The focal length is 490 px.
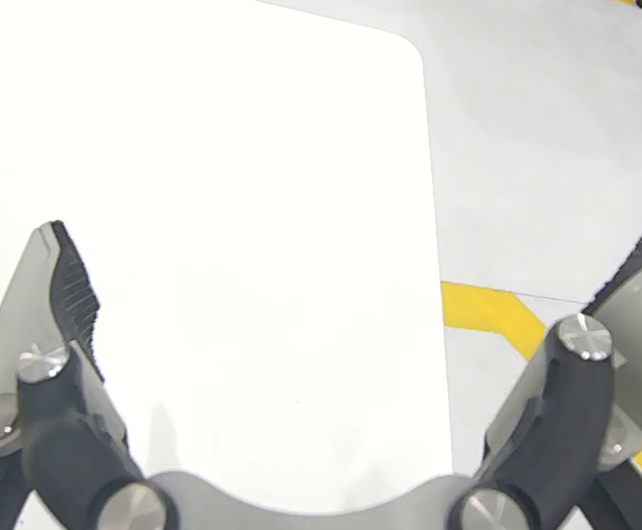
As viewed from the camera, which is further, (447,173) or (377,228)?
(447,173)

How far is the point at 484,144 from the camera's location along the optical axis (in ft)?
4.140

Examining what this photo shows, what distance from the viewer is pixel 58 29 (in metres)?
0.333

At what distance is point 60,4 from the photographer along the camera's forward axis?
0.343m

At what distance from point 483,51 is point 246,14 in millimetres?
1285

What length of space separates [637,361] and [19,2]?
43.8cm

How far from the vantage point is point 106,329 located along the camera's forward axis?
26.7 cm

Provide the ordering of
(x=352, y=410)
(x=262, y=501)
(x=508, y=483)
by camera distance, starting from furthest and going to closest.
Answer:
(x=352, y=410) > (x=262, y=501) > (x=508, y=483)

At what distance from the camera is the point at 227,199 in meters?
0.312

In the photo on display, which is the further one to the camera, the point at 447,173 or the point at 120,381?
the point at 447,173

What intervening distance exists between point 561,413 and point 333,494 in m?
0.209

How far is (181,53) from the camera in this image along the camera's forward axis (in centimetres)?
35.0

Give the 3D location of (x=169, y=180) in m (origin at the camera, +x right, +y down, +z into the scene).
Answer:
(-0.103, -0.054, 0.308)

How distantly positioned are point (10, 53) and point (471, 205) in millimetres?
1020

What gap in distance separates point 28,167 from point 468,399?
34.57 inches

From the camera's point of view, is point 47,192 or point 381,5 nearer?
point 47,192

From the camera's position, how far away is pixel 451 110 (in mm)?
1295

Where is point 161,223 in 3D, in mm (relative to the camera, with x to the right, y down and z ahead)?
(-102, -25, 296)

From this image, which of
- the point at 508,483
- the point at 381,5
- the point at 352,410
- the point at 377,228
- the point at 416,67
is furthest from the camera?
the point at 381,5

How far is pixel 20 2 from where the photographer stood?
1.103 ft

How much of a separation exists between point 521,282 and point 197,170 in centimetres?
94.6

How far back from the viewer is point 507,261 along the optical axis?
1.112m

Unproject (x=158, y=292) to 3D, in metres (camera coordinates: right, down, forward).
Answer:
(-0.096, 0.016, 0.280)
